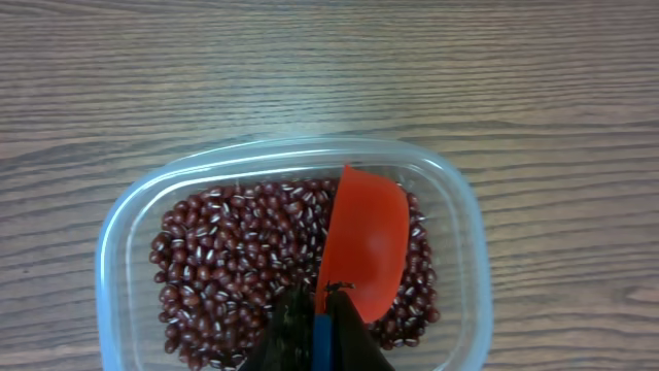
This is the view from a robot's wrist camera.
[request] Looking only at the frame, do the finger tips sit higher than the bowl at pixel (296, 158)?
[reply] No.
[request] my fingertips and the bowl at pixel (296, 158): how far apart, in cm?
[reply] It's 6.4 cm.
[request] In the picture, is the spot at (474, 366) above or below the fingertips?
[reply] In the picture, the spot at (474, 366) is below the fingertips.
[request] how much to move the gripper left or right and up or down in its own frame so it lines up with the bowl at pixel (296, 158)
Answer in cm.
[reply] You'd move 1.3 cm to the left and 2.3 cm up.
